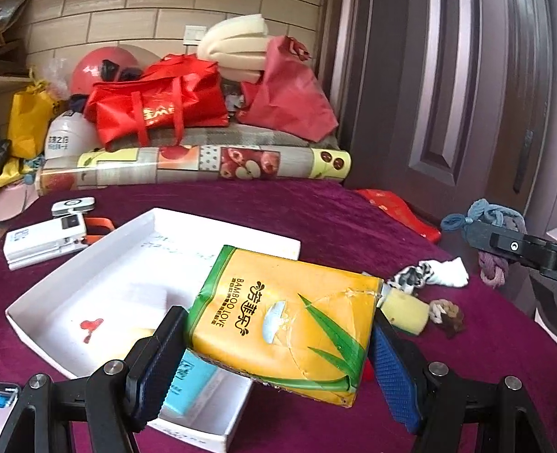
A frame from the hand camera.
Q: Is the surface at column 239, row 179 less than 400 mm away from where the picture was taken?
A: No.
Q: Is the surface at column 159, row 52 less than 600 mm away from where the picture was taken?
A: No.
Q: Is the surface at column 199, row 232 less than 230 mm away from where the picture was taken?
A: No.
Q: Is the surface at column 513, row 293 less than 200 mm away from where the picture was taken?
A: No.
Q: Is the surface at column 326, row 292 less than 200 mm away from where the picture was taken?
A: Yes.
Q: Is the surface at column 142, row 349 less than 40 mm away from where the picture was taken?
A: No.
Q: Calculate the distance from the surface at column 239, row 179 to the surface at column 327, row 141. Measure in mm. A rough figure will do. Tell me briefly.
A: Around 327 mm, point to point.
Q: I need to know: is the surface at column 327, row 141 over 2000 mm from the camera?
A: No.
